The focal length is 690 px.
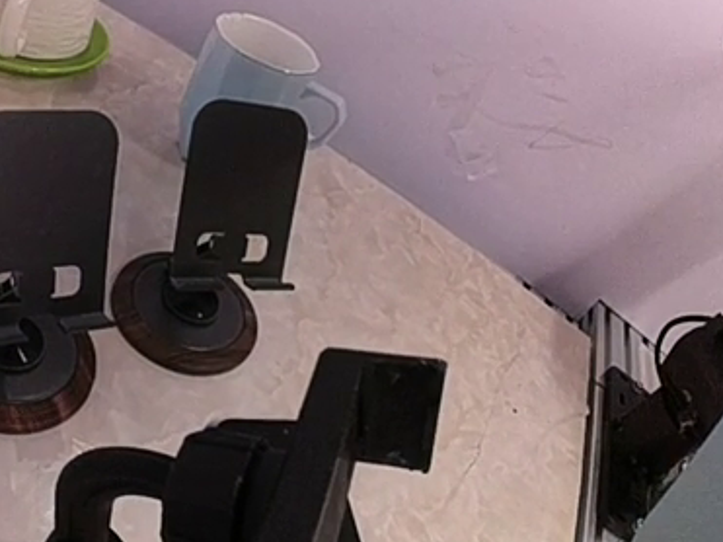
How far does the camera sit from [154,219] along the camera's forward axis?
1.504 ft

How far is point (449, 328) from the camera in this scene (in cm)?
55.0

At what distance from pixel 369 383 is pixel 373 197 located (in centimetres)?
51.1

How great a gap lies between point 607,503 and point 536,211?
333mm

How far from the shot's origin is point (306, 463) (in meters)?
0.106

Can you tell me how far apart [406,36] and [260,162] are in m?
0.374

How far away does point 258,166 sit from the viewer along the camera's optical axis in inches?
14.08

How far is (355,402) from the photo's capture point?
0.120 m

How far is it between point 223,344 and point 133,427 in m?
0.084

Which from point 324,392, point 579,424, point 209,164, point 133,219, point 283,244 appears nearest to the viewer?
point 324,392

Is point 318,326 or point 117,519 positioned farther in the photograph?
point 318,326

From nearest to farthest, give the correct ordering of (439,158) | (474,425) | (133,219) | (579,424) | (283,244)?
(283,244), (133,219), (474,425), (579,424), (439,158)

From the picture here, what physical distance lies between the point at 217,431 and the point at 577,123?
62.4 cm

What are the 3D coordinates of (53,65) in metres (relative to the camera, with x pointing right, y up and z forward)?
(-0.247, 0.173, 0.509)

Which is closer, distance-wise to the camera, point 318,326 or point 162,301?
point 162,301

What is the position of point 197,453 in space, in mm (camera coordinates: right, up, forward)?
(-27, -30, 109)

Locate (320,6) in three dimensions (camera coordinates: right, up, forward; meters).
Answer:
(-0.038, 0.272, 0.675)

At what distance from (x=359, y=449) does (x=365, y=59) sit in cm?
61.7

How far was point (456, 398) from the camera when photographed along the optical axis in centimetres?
49.4

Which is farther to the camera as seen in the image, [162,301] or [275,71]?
[275,71]

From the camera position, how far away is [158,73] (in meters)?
0.601

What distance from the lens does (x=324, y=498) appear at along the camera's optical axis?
10.0 cm

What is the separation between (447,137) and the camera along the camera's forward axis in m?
0.709
